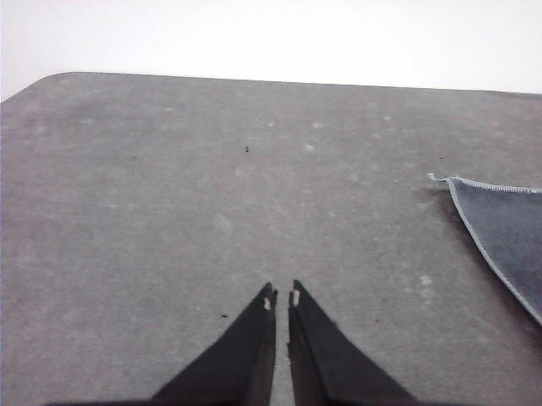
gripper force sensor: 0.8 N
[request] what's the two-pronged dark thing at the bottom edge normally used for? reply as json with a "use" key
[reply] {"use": "gripping and picking up objects"}
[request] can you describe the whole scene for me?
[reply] a worn, speckled grey-brown surface fills most of the view, with a plain white background behind it. a dark blue-grey cloth with pale stitching along its edge is partly in view on the right. two dark, blurry gripper fingers point in from the bottom.
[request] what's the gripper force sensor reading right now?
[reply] the gripper force sensor reads 0.8 N.
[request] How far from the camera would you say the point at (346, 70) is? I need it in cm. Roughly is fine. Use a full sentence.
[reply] The z-distance from the camera to the point at (346, 70) is 69 cm.
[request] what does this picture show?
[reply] a mostly bare grey-brown surface with a dark blue-grey piece of fabric at the right edge and a gripper's dark fingers at the bottom.
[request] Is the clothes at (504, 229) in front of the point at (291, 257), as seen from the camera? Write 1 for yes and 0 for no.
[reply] 0
